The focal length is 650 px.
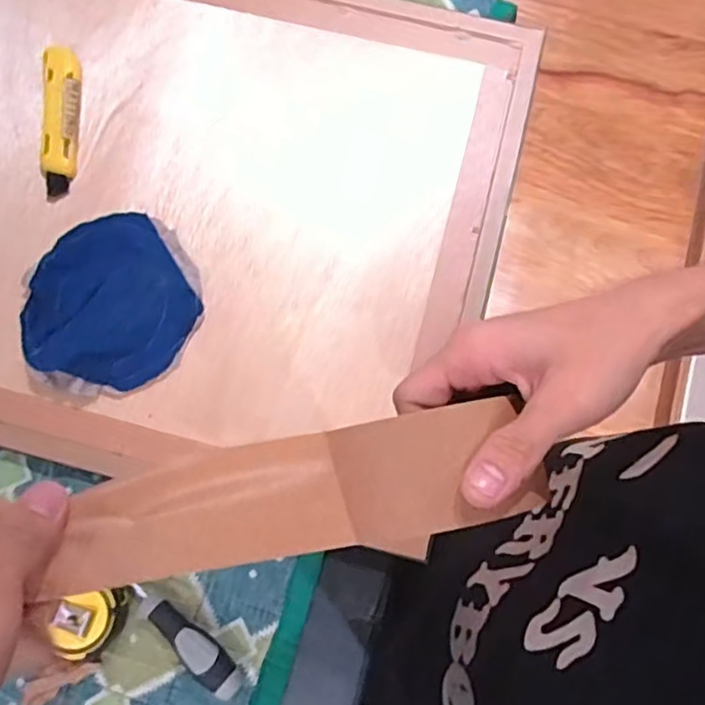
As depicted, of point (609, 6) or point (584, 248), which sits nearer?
point (584, 248)

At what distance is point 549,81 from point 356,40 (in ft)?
3.417

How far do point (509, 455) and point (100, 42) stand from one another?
1.977 ft

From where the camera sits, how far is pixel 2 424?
1.780 ft

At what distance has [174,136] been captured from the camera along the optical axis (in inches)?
24.04

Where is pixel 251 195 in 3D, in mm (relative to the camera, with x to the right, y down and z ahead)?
(-94, -146, 606)

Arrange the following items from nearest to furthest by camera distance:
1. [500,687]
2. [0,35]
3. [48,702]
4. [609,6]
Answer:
[500,687] < [48,702] < [0,35] < [609,6]

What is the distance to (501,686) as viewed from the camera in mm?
335

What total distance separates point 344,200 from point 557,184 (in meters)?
0.986

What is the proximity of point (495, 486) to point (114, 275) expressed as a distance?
417mm

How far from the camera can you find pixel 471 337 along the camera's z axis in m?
0.281

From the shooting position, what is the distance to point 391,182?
2.025 feet

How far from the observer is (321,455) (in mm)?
279

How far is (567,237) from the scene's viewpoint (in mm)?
1421

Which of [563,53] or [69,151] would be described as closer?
[69,151]

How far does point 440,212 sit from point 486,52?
17.1cm

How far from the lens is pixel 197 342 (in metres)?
0.563

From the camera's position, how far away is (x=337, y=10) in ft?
2.110

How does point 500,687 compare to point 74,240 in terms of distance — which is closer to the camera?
point 500,687

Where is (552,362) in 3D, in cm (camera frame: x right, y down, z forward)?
(8.1, 0.4, 26.7)

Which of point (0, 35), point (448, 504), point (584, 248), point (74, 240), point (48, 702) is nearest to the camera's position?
point (448, 504)

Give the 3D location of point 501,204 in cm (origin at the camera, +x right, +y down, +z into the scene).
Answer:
(13.7, -13.6, 60.2)

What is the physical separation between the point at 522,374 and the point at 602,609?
0.412 feet
